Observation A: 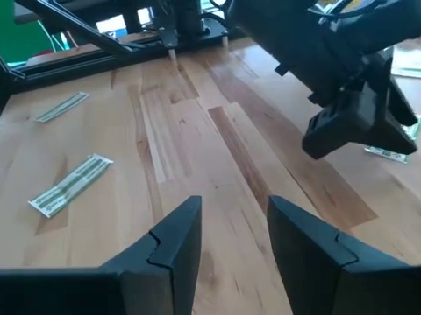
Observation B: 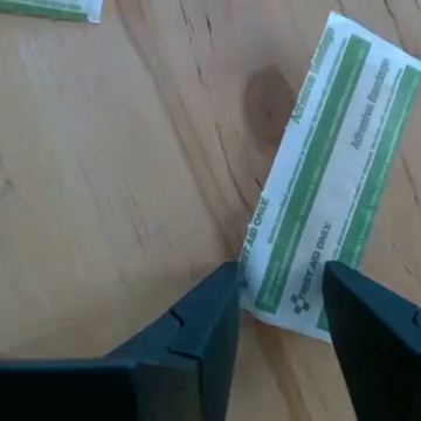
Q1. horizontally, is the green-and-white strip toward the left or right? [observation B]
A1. right

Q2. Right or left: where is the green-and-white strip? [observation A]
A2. left

